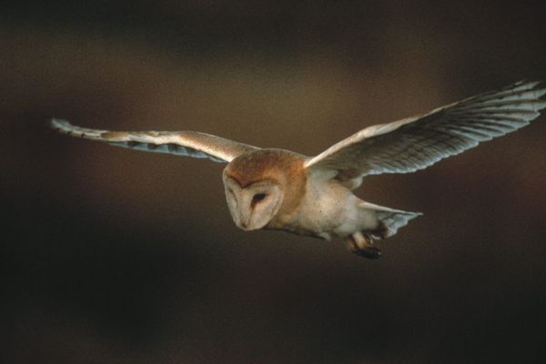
Operator: Estimate the actual length of the barn owl located at <338, 165>. Answer in metres. Roughly is fine.
Robot: 0.8
